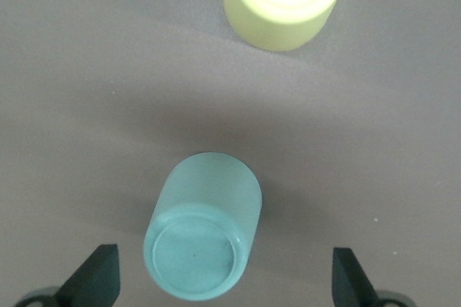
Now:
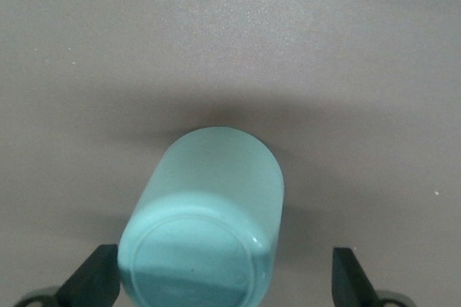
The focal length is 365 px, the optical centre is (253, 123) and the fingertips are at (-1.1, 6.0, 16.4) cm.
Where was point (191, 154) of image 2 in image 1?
[197, 173]
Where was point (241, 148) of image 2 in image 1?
[234, 172]
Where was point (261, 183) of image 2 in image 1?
[246, 200]
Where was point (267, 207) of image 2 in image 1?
[248, 218]
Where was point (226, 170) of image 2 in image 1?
[222, 189]
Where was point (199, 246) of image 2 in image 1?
[201, 239]
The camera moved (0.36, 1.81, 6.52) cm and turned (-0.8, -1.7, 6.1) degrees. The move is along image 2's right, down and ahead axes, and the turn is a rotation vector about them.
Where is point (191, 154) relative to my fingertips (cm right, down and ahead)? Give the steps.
Match in image 1: (197, 173)
Lens distortion: small
Without the rotation = (197, 173) rotated by (0.8, 1.7, -6.1) degrees = (213, 173)
Disparity in x = 213 − 191 = 22 px
Pixels from centre = 213 − 253 = -40 px
Depth = (focal length × move right − pixels from centre × move ahead) ÷ disparity = (365 × 0.36 − (-40) × 6.52) ÷ 22 = (131.4 − (-260.8)) ÷ 22 = 392.2 ÷ 22 = 17.8 cm
Right of the camera = (x − centre x) × depth ÷ focal length = (191 − 253) × 17.8 ÷ 365 = -3.0 cm
Down from the camera = (y − centre y) × depth ÷ focal length = (154 − 123) × 17.8 ÷ 365 = 1.5 cm
Offset = (right, down, depth) − fingertips = (-3.0, 1.5, 17.8) − (-1.1, 6.0, 16.4) = (-1.9, -4.5, 1.4) cm
Would the fingertips close on that exact spot? no
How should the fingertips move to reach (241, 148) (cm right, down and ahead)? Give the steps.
Match in image 1: (234, 172)
Lens distortion: small
Without the rotation = (234, 172) rotated by (0.8, 1.7, -6.1) degrees = (250, 168)
Disparity in y = 168 − 148 = 20 px
Pixels from centre = 168 − 123 = 45 px
Depth = (focal length × move down − pixels from centre × move ahead) ÷ disparity = (365 × 1.81 − 45 × 6.52) ÷ 20 = (660.65 − 293.4) ÷ 20 = 367.25 ÷ 20 = 18.4 cm
Right of the camera = (x − centre x) × depth ÷ focal length = (241 − 253) × 18.4 ÷ 365 = -0.6 cm
Down from the camera = (y − centre y) × depth ÷ focal length = (148 − 123) × 18.4 ÷ 365 = 1.3 cm
Offset = (right, down, depth) − fingertips = (-0.6, 1.3, 18.4) − (-1.1, 6.0, 16.4) = (0.5, -4.7, 2.0) cm
Would the fingertips close on that exact spot? no
